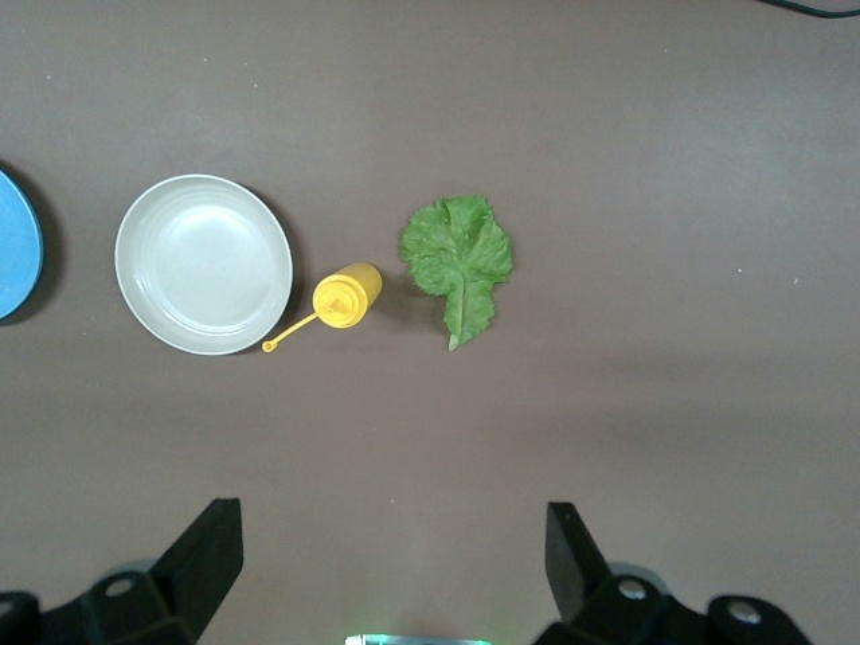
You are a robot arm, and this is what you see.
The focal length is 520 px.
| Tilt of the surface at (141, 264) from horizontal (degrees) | 24° |
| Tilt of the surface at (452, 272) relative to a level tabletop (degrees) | 10° |
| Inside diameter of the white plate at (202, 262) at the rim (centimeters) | 18.4cm |
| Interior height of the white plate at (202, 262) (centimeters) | 1.8cm |
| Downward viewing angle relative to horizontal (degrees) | 78° |
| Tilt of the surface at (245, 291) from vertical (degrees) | 86° |
